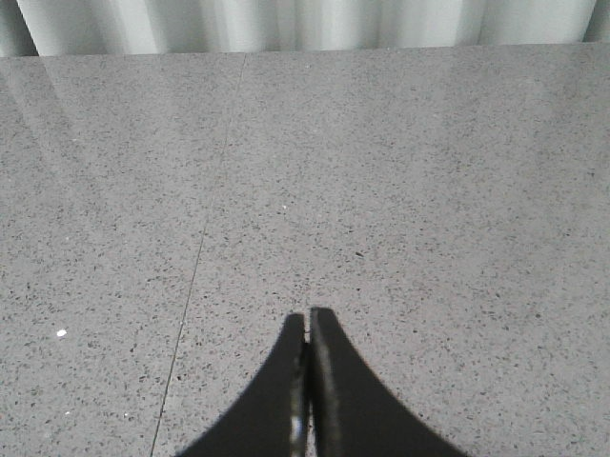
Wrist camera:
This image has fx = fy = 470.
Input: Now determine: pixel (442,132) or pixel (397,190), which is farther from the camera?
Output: pixel (442,132)
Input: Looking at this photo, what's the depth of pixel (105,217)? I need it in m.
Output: 0.395 m
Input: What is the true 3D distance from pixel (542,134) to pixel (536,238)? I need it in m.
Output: 0.152 m
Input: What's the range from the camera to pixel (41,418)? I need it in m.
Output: 0.272 m
